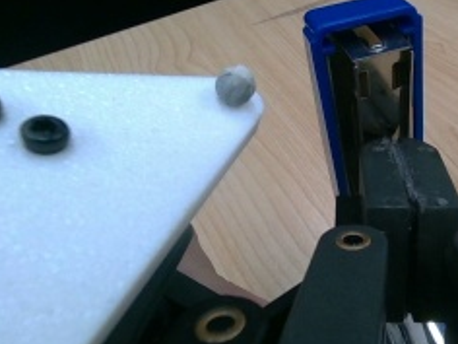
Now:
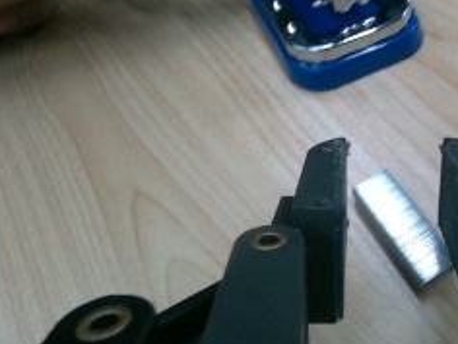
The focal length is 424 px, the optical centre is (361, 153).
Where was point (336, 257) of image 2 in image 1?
on the gripper
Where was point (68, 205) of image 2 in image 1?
out of view
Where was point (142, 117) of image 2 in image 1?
out of view
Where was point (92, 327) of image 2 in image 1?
on the gripper
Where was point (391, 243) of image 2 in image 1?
out of view
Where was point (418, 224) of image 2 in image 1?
out of view
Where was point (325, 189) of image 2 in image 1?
on the gripper
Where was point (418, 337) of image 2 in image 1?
out of view
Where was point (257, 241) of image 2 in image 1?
on the gripper
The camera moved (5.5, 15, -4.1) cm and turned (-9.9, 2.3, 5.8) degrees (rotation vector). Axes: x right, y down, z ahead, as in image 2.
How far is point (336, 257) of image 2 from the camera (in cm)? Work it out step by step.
In image 1: it moves with the camera, so can't triangulate
Depth ~ 7.5 cm
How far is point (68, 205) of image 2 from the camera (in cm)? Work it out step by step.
In image 1: out of view, so can't triangulate
Depth ~ 14.6 cm
